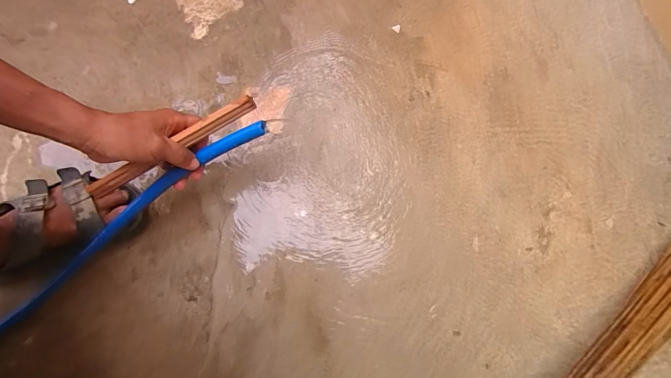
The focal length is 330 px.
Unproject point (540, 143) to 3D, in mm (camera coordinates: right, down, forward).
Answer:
(317, -71, 513)

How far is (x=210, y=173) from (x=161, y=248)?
13.0 cm

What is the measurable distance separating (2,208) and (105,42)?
298 millimetres

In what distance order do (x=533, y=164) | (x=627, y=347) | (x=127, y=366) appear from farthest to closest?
(x=533, y=164) > (x=127, y=366) > (x=627, y=347)

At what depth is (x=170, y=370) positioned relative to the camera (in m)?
0.454

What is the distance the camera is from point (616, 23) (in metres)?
0.543

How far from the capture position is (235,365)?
45.7cm

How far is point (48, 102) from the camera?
1.025ft

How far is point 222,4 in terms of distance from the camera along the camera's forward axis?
566 millimetres

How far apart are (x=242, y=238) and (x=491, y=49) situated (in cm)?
50.1

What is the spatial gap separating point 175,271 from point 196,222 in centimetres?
7.6

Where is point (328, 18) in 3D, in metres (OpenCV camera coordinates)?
(-0.013, -0.288, 0.559)

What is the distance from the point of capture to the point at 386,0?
565 mm

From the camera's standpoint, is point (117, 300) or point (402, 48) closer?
point (117, 300)

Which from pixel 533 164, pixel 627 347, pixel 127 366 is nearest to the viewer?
pixel 627 347

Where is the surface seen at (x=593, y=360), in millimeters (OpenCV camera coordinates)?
(306, 203, 393)

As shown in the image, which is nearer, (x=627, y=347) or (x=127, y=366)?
(x=627, y=347)

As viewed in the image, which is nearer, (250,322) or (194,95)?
(250,322)

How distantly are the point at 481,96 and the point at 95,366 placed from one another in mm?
685

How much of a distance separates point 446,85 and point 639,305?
39.2 centimetres

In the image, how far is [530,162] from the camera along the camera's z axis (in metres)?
0.509

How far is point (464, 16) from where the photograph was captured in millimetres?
559

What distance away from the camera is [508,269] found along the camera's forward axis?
0.480 metres
